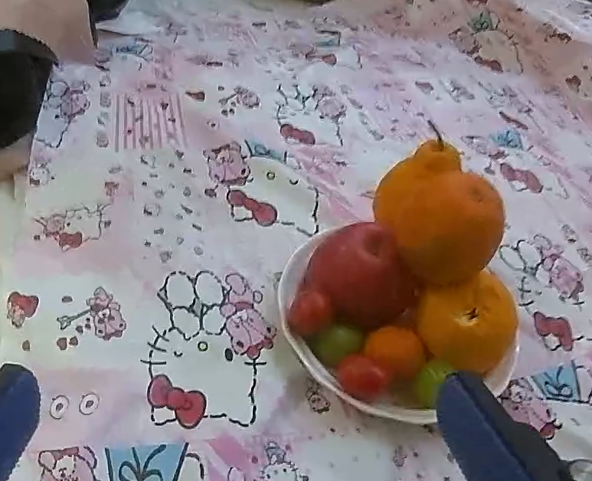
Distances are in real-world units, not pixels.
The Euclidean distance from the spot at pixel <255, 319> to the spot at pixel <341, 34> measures 25 in.
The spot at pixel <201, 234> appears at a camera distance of 16 in.
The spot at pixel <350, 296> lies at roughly 13 in from the camera.
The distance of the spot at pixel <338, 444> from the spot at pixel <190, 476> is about 4 in.
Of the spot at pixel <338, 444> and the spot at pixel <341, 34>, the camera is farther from the spot at pixel <341, 34>.
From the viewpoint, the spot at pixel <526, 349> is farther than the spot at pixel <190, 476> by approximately 4 in.
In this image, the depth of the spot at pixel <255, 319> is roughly 14 in.
